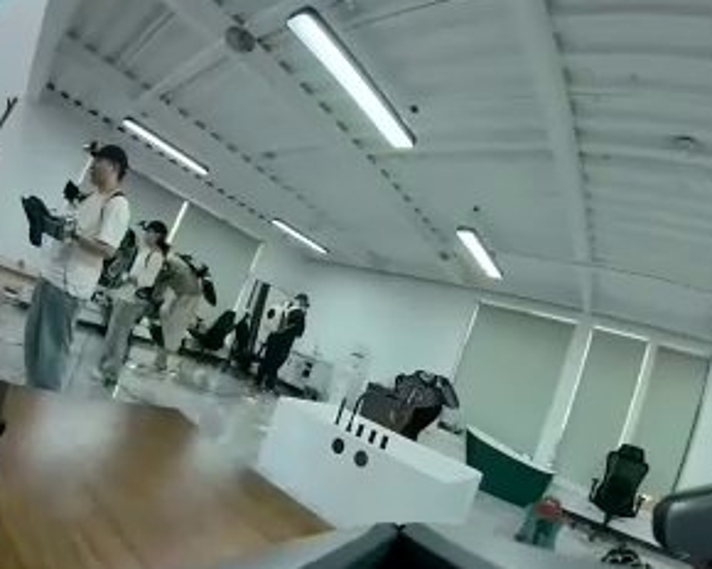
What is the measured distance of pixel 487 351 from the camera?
4.49 metres

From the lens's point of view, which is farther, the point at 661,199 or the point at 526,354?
the point at 526,354

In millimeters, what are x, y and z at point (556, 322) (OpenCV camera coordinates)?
(2510, 438, 4252)

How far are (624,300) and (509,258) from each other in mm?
1529

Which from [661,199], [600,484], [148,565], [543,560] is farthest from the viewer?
[600,484]

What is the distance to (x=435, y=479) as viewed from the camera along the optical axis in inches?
72.34

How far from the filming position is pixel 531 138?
2348 mm

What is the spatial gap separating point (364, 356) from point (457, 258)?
170.8 centimetres

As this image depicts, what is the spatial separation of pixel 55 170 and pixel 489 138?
4.91 metres

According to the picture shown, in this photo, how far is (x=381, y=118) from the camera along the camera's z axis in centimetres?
228.9

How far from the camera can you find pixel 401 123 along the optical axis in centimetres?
232.1

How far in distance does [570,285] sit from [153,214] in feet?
17.31

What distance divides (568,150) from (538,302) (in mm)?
2785

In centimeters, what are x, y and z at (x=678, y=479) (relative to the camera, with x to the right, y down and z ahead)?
(360.5, 209.6, 290.4)

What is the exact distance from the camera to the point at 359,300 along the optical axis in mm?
4898

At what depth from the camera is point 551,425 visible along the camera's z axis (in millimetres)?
3883

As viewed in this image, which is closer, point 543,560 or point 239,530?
point 543,560

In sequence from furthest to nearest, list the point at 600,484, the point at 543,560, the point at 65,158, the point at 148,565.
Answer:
the point at 65,158 → the point at 600,484 → the point at 148,565 → the point at 543,560

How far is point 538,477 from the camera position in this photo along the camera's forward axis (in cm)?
340.8

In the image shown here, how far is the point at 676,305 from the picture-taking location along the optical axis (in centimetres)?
329.8

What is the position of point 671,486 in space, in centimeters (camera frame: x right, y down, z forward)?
(357.3, 221.4, 295.8)

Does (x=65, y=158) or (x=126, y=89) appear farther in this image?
(x=65, y=158)

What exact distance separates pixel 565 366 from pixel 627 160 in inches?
110.23
